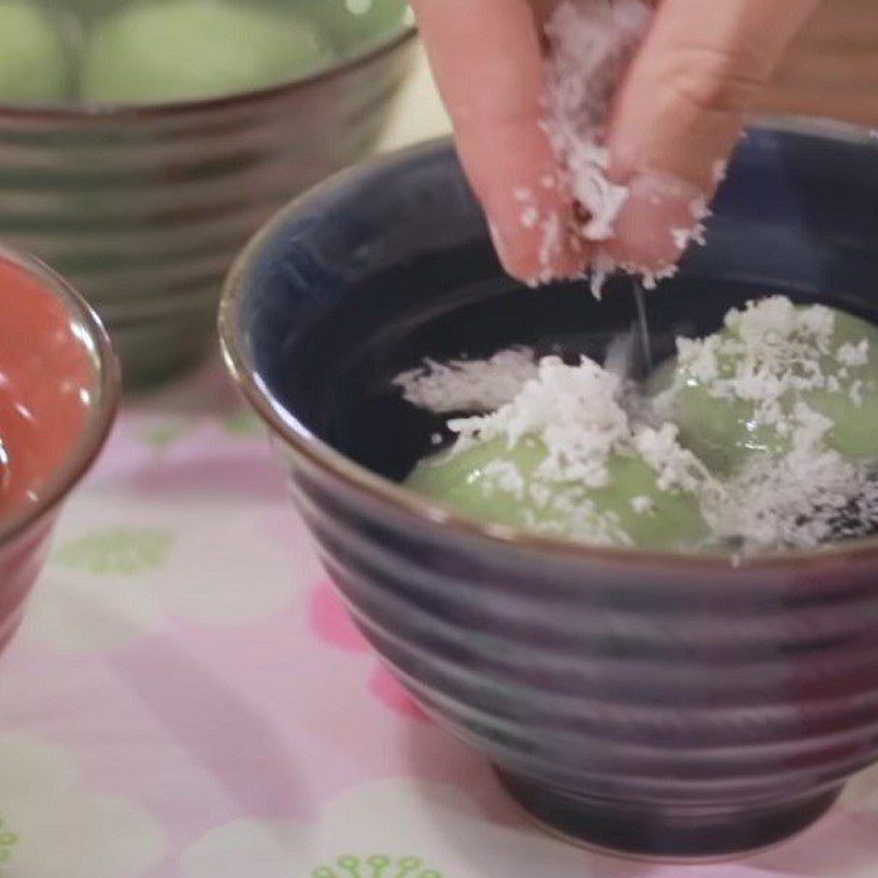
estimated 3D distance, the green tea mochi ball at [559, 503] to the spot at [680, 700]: 3 centimeters
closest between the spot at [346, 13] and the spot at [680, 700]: the spot at [680, 700]
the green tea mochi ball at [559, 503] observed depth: 33 centimeters
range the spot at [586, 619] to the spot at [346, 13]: 18 centimeters
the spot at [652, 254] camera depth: 35 centimeters
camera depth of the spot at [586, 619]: 31 centimeters
